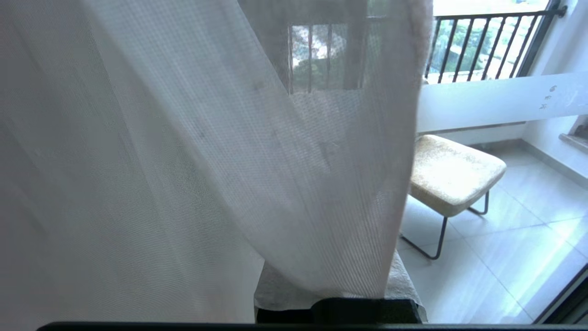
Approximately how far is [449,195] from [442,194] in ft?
0.124

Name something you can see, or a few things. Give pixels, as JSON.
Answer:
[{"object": "curtains", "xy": [193, 151]}]

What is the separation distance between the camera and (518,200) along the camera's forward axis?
2.068 meters

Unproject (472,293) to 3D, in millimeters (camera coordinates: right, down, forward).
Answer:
(909, 609, 1542)

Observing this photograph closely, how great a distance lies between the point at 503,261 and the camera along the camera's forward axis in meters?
1.690

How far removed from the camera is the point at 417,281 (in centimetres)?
158.9

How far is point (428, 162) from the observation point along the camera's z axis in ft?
5.864

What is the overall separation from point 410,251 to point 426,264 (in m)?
0.103

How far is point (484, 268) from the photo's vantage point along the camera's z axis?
1.658 meters

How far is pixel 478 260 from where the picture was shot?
1696 mm

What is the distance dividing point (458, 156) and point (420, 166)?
26.3cm

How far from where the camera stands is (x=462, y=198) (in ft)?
4.946

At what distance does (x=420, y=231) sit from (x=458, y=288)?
383 millimetres

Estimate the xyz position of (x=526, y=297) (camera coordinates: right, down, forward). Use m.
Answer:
(1.169, 0.622, 1.524)

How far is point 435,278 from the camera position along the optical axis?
1.606 metres
